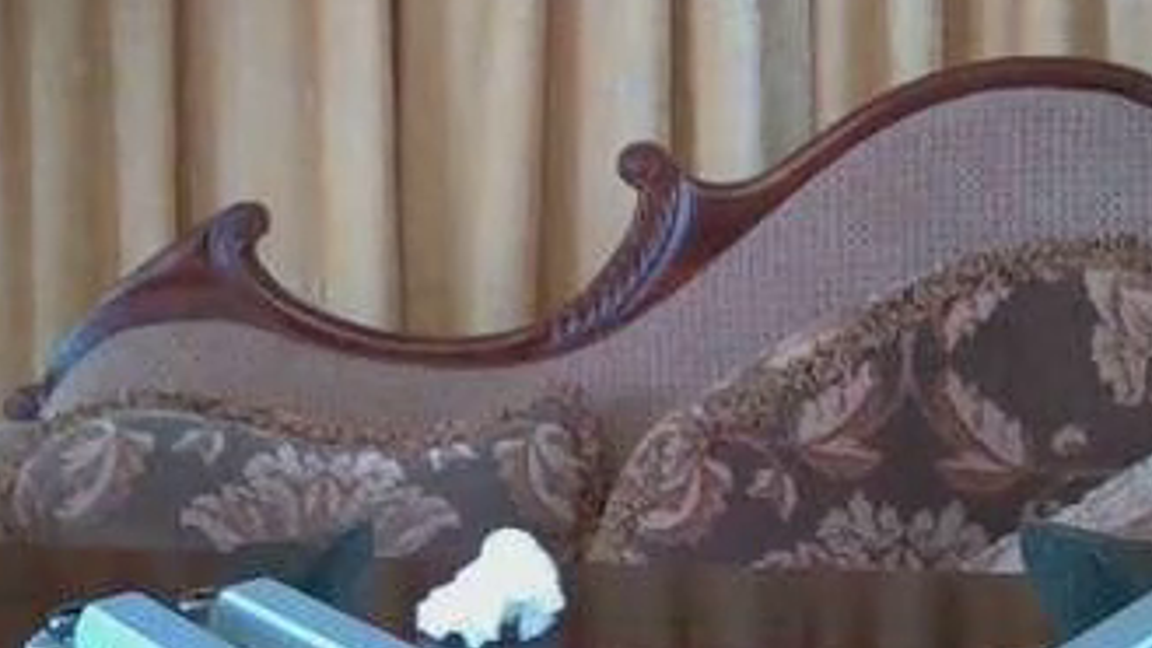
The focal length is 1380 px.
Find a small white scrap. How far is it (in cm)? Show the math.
Location: (512, 586)
Edges: (464, 573), (531, 639)
Span in pixels = sqrt((531 - 464)^2 + (639 - 573)^2) = 94 px
Real span ≈ 4.0 cm
Distance = focal length * real span / span in pixels = 1380 * 4.0 / 94 = 58.7 cm
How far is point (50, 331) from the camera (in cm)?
250.8
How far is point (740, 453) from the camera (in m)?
1.556
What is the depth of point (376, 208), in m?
2.382
